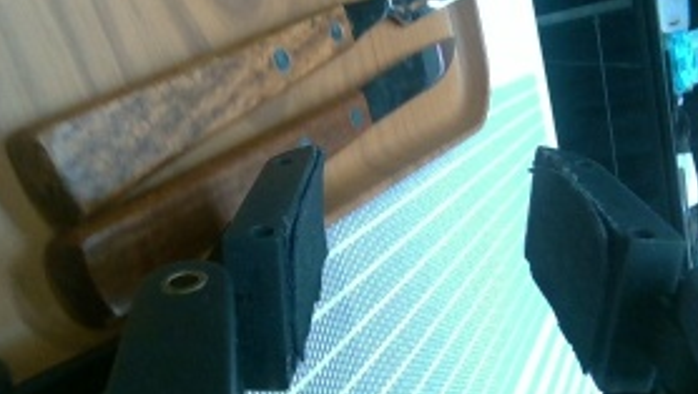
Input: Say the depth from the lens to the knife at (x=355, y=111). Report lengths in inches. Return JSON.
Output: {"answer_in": 6.1}
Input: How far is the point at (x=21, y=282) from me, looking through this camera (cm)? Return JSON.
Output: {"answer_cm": 8.9}
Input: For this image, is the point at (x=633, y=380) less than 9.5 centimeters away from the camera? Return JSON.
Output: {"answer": true}
